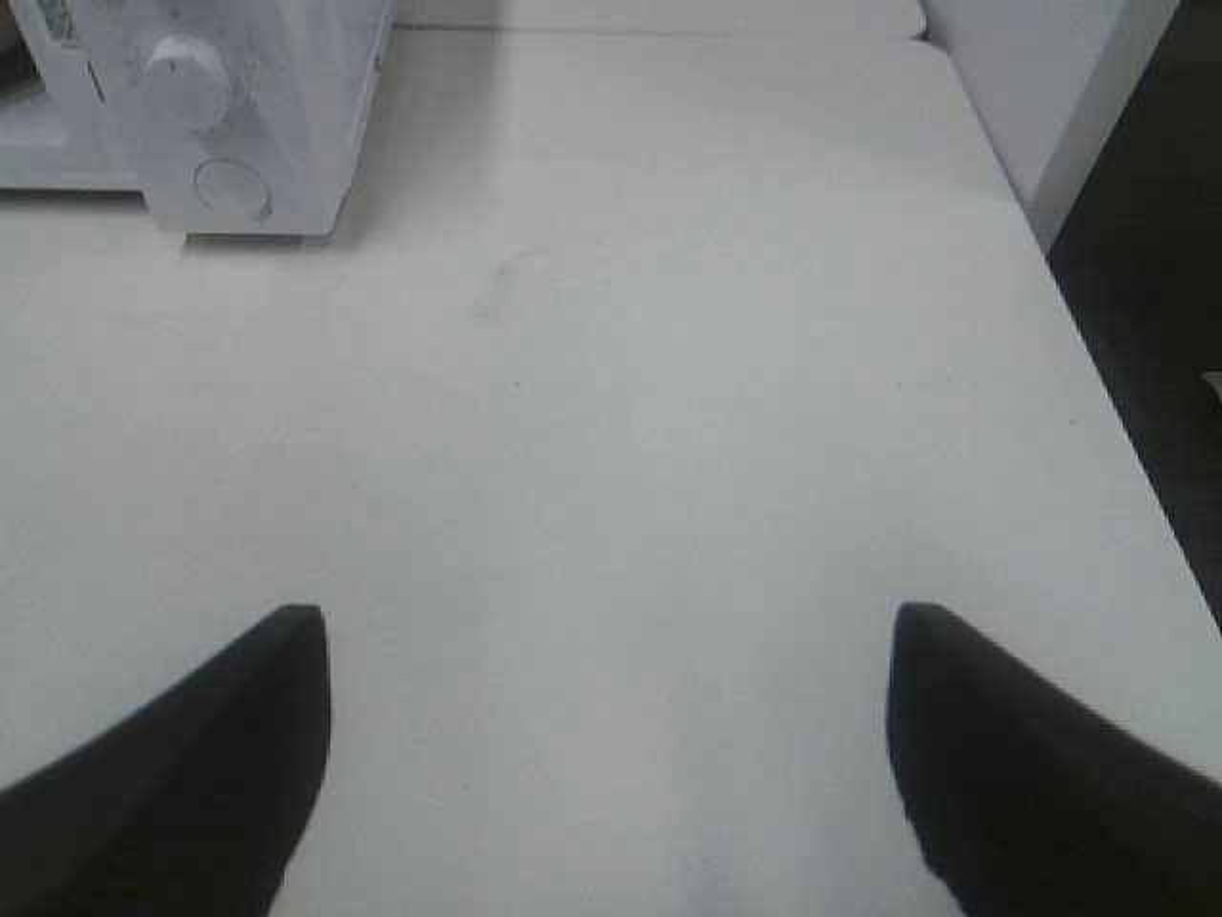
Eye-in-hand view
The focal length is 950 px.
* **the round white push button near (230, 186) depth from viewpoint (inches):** 19.1
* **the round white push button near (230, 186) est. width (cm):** 3.7
